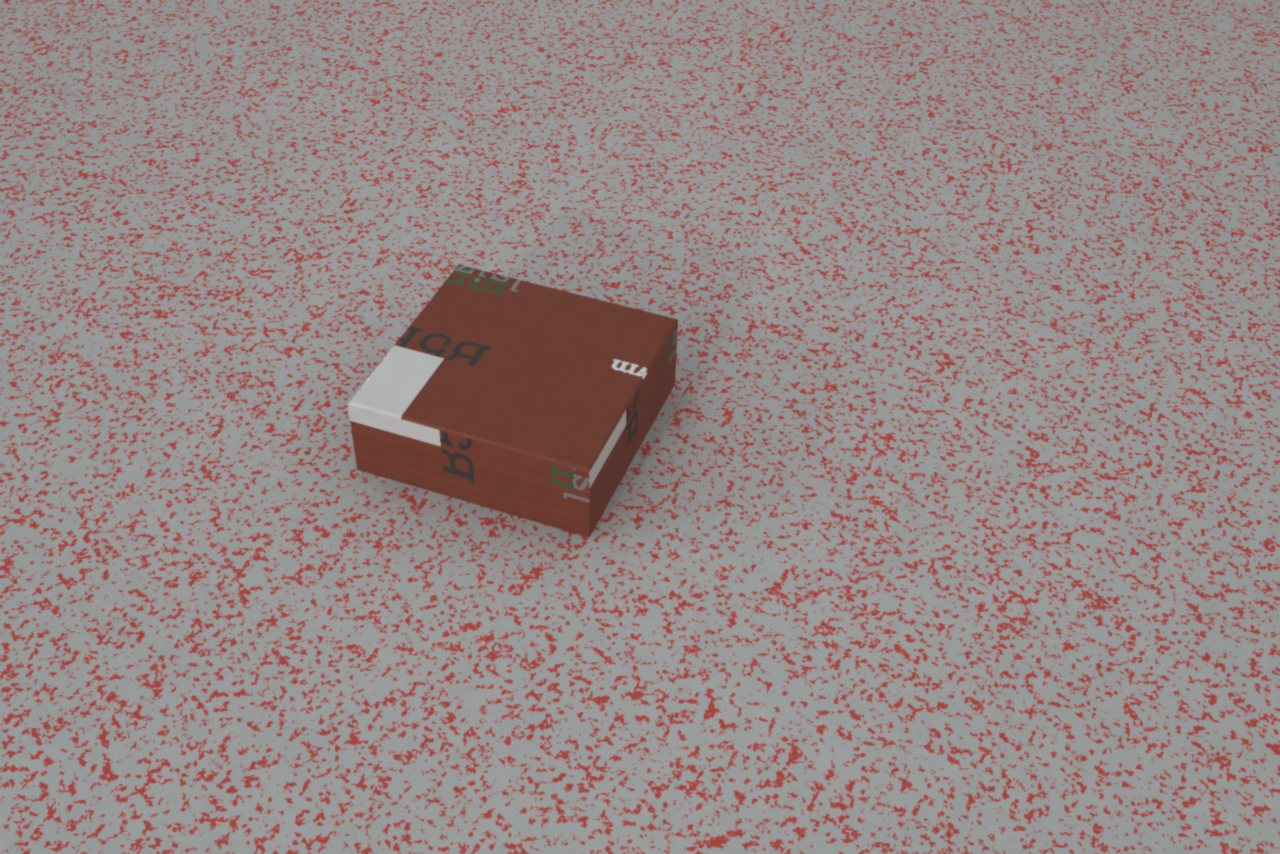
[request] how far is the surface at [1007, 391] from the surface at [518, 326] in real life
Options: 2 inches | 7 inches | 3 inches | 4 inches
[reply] 7 inches
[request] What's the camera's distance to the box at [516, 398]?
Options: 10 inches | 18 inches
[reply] 18 inches
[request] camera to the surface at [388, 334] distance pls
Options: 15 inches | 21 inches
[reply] 21 inches
